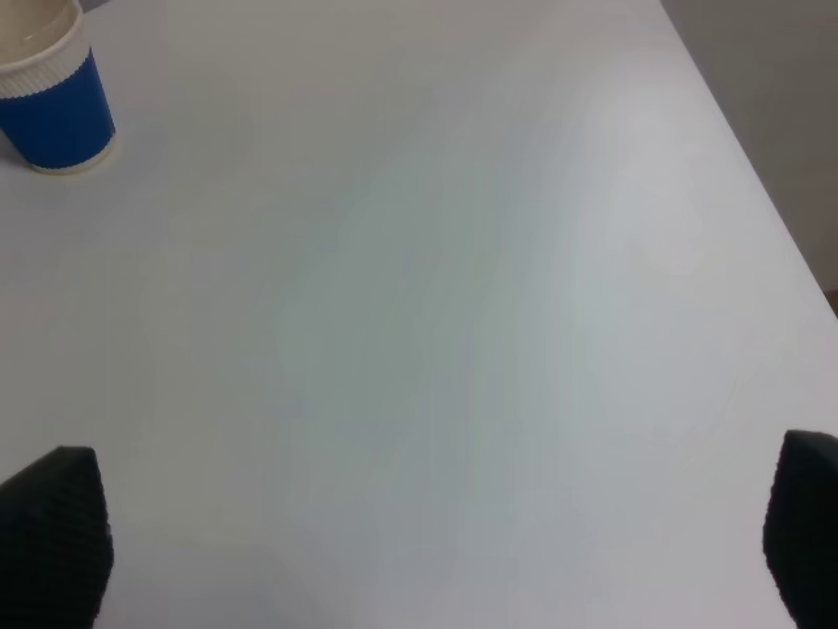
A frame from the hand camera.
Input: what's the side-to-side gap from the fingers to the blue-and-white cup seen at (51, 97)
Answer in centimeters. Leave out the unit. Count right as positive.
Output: -20.1
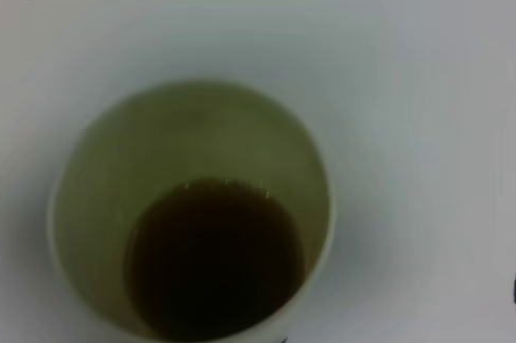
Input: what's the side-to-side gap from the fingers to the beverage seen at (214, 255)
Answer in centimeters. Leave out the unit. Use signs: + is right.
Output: -1.2
